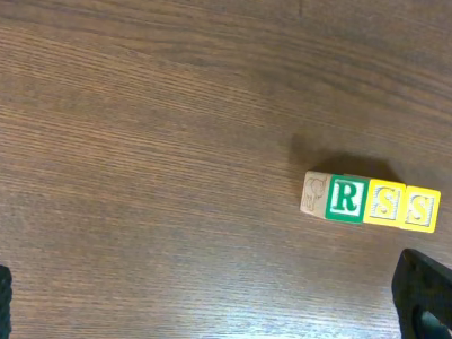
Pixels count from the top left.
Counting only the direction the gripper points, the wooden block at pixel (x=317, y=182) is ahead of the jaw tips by 145 millimetres.
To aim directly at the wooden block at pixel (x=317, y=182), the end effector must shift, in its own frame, down.
